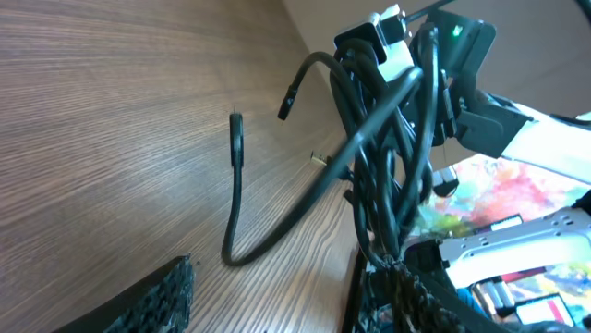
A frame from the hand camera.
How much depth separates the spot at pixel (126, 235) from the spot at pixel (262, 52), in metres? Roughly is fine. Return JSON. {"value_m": 0.39}
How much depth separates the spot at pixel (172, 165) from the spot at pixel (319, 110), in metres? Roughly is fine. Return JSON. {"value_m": 0.48}
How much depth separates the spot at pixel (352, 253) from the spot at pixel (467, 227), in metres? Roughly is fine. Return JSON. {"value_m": 1.84}
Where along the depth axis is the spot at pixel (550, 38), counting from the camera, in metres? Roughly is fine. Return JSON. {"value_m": 0.76}
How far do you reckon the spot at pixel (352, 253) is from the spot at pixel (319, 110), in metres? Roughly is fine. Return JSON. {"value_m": 0.38}
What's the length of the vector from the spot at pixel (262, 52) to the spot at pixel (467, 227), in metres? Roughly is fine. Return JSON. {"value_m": 2.46}
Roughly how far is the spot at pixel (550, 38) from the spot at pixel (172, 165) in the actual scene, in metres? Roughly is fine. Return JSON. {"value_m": 0.96}
